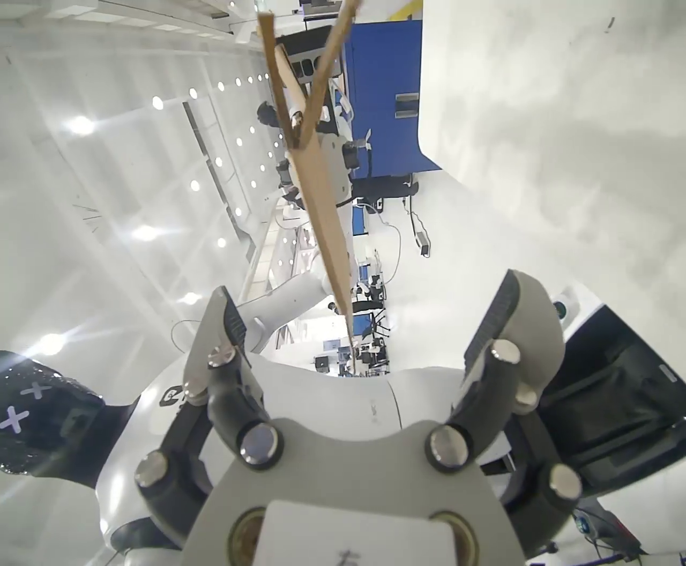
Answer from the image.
[INFO] the surface at (608,41) range from camera: 0.19 m.
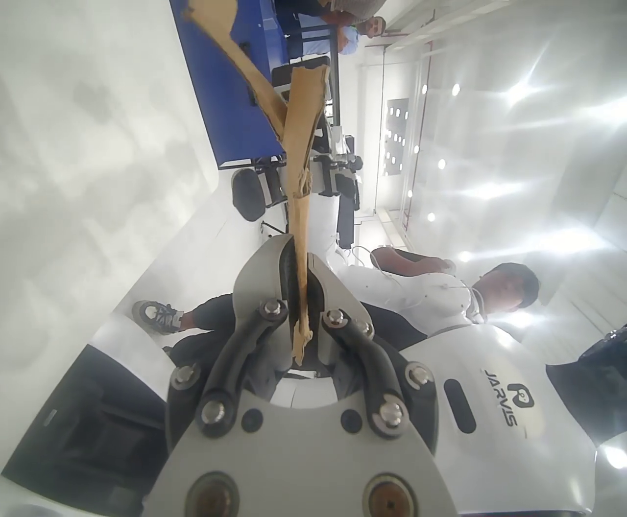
[INFO] the surface at (60,435) range from camera: 0.50 m.
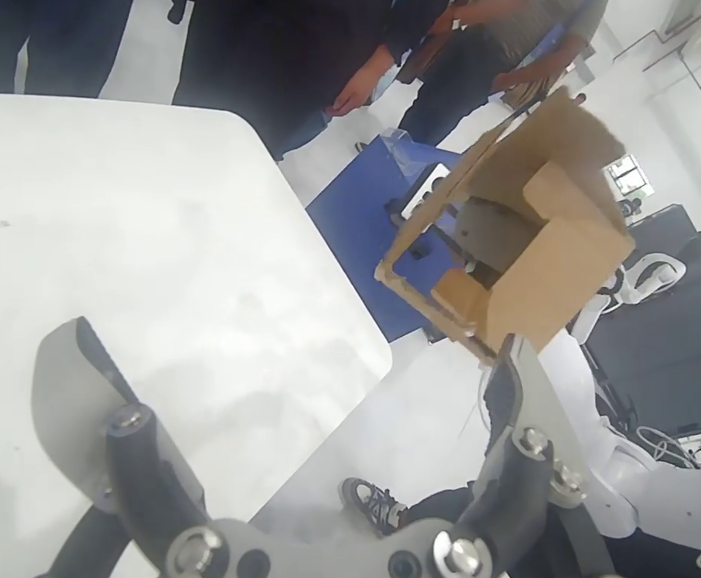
[INFO] the carton at (539,256) range from camera: 0.16 m.
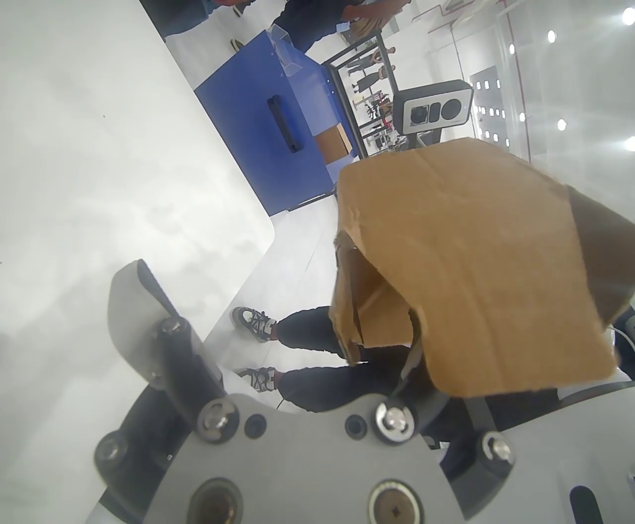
[INFO] the bare worktop at (99,163) range from camera: 0.30 m.
